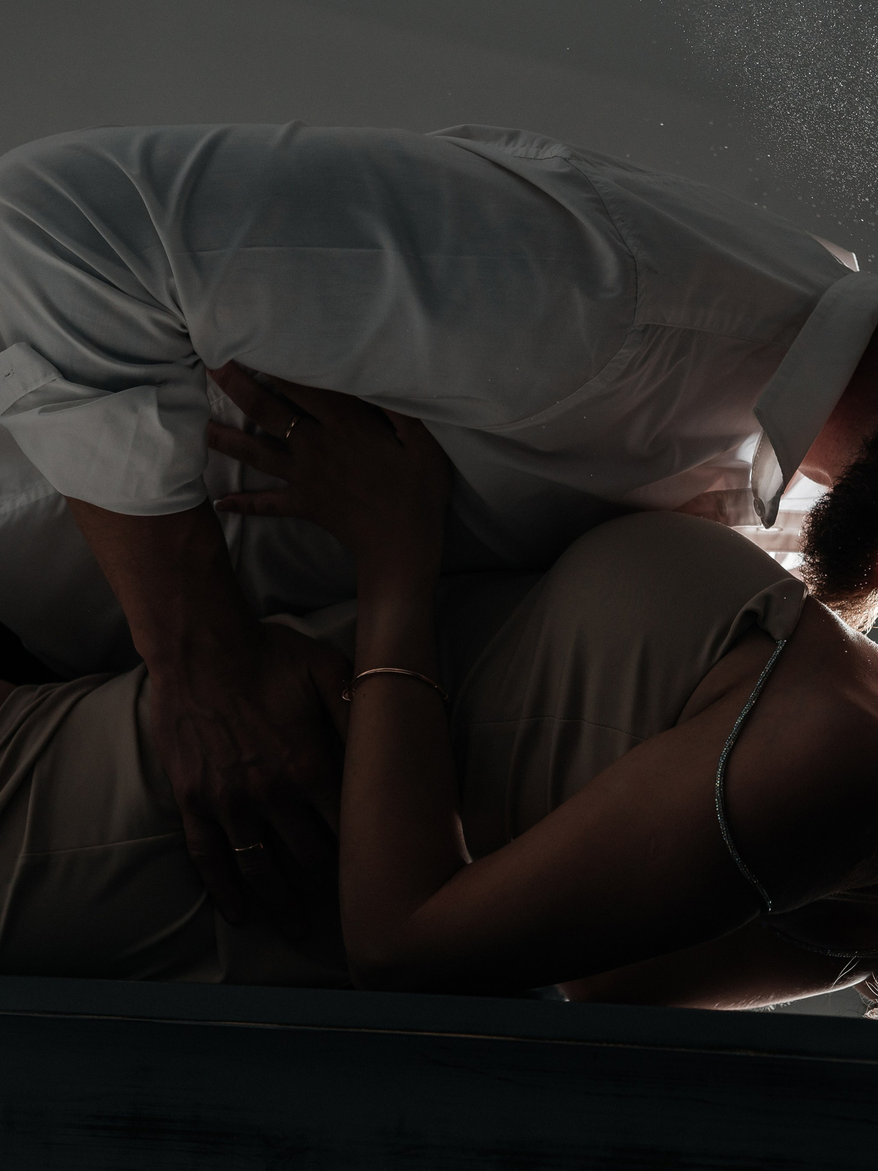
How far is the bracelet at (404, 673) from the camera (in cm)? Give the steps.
Opposite edges: (343, 696), (448, 696)
Actual span ≈ 5.8 cm
Span in pixels = 448 - 343 = 105 px
Focal length ≈ 2730 px
Distance from the camera = focal length * actual span / span in pixels = 2730 * 5.8 / 105 = 150.8 cm
